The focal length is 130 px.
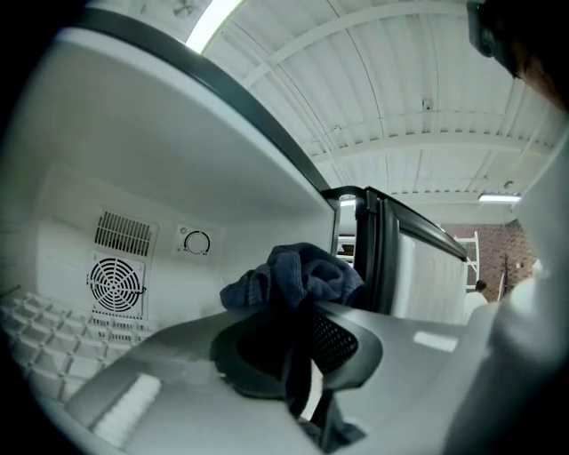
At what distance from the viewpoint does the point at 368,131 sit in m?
1.42

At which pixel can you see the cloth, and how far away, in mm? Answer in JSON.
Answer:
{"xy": [292, 272], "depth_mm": 100}

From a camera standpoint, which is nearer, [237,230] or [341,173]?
[237,230]

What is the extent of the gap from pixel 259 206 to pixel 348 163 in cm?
248.7

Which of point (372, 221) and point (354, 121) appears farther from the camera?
point (354, 121)

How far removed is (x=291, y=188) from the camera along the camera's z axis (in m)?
0.10

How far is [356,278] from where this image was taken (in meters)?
0.11

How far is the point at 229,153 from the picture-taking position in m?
0.07

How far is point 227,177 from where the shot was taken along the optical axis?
90 mm

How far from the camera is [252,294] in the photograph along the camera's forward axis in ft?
0.31

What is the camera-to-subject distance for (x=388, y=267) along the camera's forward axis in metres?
0.10

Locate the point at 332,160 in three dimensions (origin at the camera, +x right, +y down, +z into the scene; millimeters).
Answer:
(694, -1126, 1934)

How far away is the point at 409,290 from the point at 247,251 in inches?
8.24

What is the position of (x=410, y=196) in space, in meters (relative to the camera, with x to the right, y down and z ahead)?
(2.526, -0.722, 2.203)

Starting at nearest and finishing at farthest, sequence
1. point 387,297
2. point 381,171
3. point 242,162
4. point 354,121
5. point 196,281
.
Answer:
point 242,162 < point 387,297 < point 196,281 < point 354,121 < point 381,171

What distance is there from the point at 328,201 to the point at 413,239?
116 millimetres

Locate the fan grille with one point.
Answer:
(116, 285)

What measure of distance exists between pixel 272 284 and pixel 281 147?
0.317ft

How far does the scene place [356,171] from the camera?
7.179 feet
